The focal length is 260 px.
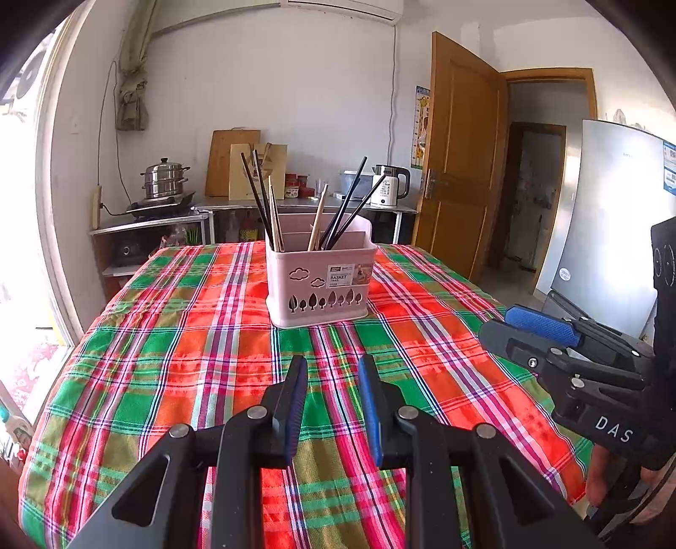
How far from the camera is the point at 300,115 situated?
1.37m

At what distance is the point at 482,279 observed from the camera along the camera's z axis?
100.58 inches

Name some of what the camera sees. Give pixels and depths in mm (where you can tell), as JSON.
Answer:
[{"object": "pink plastic utensil basket", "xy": [320, 282], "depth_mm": 345}, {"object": "plaid tablecloth", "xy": [211, 338], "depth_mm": 311}, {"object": "fridge", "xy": [607, 219]}]

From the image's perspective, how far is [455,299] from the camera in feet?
1.55

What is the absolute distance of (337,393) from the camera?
0.852 ft

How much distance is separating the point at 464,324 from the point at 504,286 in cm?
268.7

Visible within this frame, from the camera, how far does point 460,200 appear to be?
4.840 feet

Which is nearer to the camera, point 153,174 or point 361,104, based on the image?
point 153,174

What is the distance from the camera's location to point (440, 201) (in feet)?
4.65

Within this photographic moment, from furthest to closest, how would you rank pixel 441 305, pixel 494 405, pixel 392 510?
1. pixel 441 305
2. pixel 494 405
3. pixel 392 510

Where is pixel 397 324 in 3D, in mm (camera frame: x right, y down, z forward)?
(95, 43, 382)

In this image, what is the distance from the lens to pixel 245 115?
1.28 meters

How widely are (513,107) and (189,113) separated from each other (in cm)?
344.0

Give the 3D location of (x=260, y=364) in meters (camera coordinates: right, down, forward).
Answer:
(-0.087, 0.080, 0.288)

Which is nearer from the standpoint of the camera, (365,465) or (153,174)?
(365,465)

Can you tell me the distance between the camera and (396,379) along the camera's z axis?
0.28m

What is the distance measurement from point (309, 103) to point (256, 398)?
1.74m

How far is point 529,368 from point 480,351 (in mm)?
261
